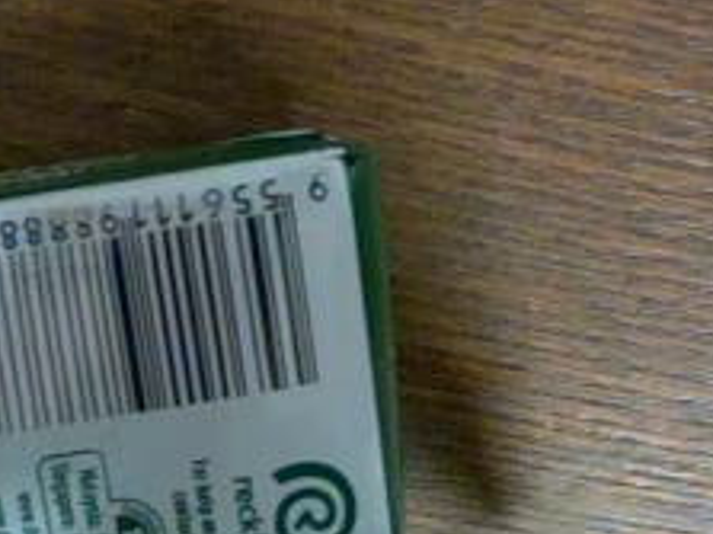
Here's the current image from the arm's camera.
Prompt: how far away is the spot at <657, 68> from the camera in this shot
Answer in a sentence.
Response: The z-distance from the camera to the spot at <657, 68> is 108 mm.

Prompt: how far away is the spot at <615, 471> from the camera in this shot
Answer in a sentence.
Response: The z-distance from the camera to the spot at <615, 471> is 115 mm.

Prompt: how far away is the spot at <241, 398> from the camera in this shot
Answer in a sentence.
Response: The z-distance from the camera to the spot at <241, 398> is 79 mm.

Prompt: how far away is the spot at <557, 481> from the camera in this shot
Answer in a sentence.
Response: The z-distance from the camera to the spot at <557, 481> is 115 mm.

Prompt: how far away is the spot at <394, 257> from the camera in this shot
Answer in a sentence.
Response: The z-distance from the camera to the spot at <394, 257> is 109 mm.

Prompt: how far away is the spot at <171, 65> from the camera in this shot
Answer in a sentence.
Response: The z-distance from the camera to the spot at <171, 65> is 104 mm.

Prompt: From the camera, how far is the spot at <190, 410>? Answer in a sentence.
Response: The camera's distance to the spot at <190, 410> comes out to 78 mm.

